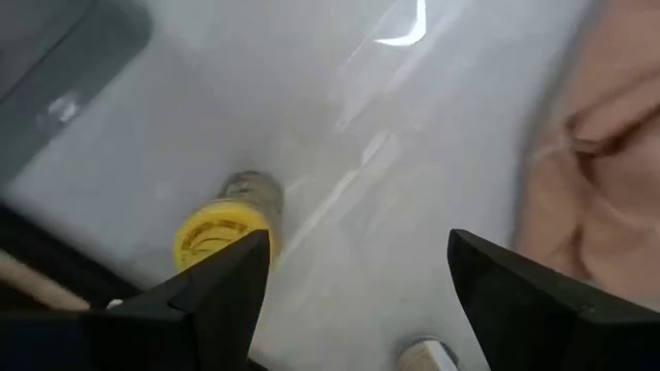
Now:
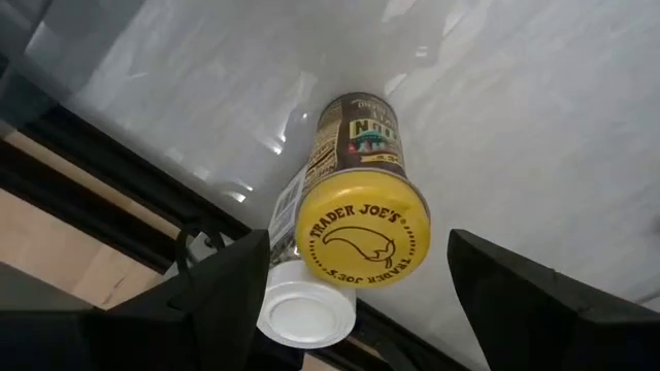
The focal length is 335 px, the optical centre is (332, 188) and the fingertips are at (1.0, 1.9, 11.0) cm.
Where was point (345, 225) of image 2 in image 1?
[205, 237]
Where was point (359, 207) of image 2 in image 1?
[215, 222]
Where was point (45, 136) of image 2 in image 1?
out of view
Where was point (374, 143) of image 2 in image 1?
[242, 192]
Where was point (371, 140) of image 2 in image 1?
[241, 190]
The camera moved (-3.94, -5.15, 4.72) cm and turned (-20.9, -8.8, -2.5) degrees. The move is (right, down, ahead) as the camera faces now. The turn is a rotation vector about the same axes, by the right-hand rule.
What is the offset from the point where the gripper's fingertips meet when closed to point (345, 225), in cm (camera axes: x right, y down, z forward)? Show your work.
Same point in image 1: (205, 237)
Lens distortion: small
With the camera's turn undone = (205, 237) rotated by (20.9, 8.8, 2.5) degrees = (261, 109)
Shift in y = 109 − 225 = -116 px
Pixels from centre = 109 − 188 = -79 px
Depth = (focal length × move down − pixels from centre × move ahead) ÷ shift = (335 × (-5.15) − (-79) × 4.72) ÷ (-116) = (-1725.25 − (-372.88)) ÷ (-116) = -1352.37 ÷ (-116) = 11.7 cm
Right of the camera = (x − centre x) × depth ÷ focal length = (345 − 332) × 11.7 ÷ 335 = 0.5 cm
Down from the camera = (y − centre y) × depth ÷ focal length = (225 − 188) × 11.7 ÷ 335 = 1.3 cm
From the fingertips = (right, down, depth) − fingertips = (0.5, 1.3, 11.7) − (1.0, 1.9, 11.0) = (-0.5, -0.6, 0.7) cm
Would closing now pinch that exact spot? maybe
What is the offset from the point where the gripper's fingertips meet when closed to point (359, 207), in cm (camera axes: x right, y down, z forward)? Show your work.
Same point in image 1: (215, 222)
Lens distortion: small
With the camera's turn undone = (215, 222) rotated by (20.9, 8.8, 2.5) degrees = (269, 94)
Shift in y = 94 − 207 = -113 px
Pixels from centre = 94 − 188 = -94 px
Depth = (focal length × move down − pixels from centre × move ahead) ÷ shift = (335 × (-5.15) − (-94) × 4.72) ÷ (-113) = (-1725.25 − (-443.68)) ÷ (-113) = -1281.57 ÷ (-113) = 11.3 cm
Right of the camera = (x − centre x) × depth ÷ focal length = (359 − 332) × 11.3 ÷ 335 = 0.9 cm
Down from the camera = (y − centre y) × depth ÷ focal length = (207 − 188) × 11.3 ÷ 335 = 0.6 cm
From the fingertips = (right, down, depth) − fingertips = (0.9, 0.6, 11.3) − (1.0, 1.9, 11.0) = (-0.1, -1.3, 0.3) cm
Would closing now pinch that exact spot? maybe
